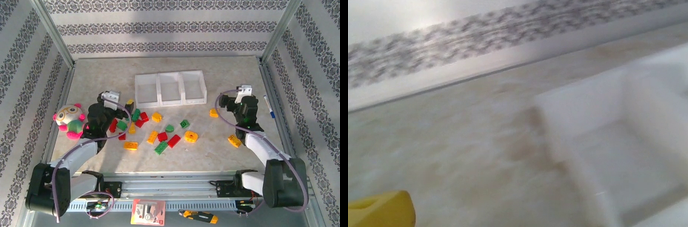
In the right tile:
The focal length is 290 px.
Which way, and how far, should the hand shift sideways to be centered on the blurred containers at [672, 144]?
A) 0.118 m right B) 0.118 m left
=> A
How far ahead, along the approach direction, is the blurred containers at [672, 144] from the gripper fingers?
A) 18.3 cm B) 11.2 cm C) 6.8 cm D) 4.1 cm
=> A
